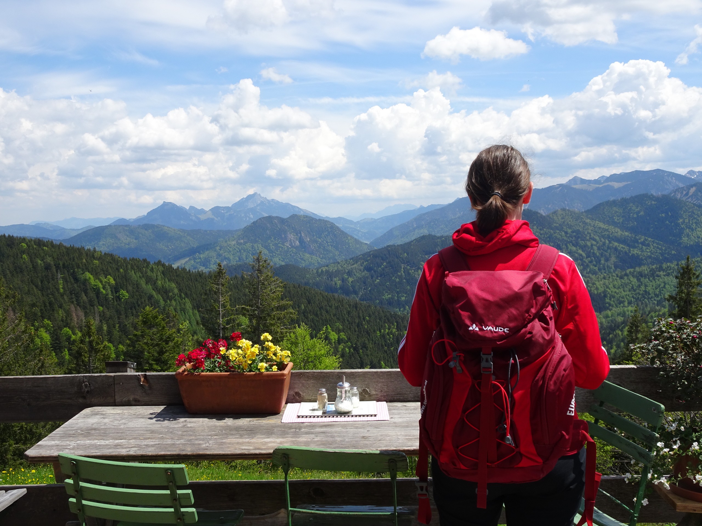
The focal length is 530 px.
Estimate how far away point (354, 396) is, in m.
3.54
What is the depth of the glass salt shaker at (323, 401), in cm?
349.8
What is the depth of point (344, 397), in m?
3.44
